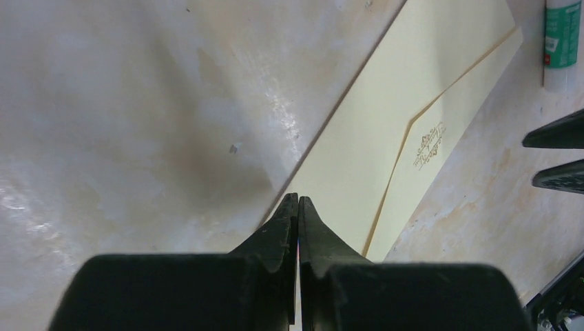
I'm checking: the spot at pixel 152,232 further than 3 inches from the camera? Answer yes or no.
yes
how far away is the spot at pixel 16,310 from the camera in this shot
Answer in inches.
4.9 inches
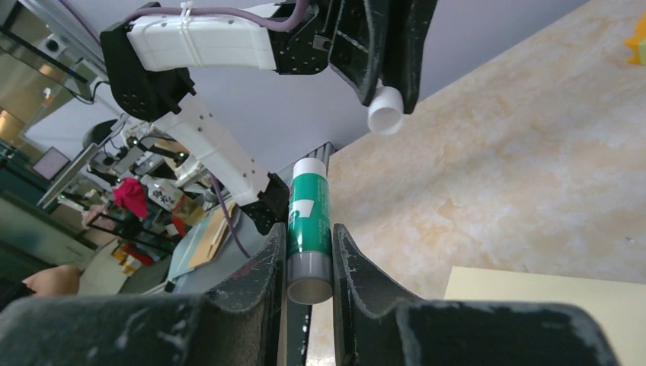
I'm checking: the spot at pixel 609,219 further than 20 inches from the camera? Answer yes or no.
no
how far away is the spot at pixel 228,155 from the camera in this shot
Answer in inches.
20.4 inches
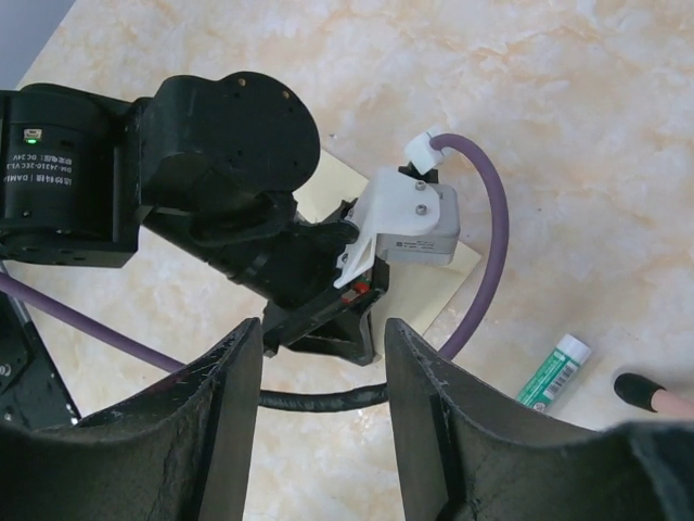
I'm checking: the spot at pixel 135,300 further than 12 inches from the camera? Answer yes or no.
yes
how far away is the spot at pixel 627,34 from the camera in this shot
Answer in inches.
13.7 inches
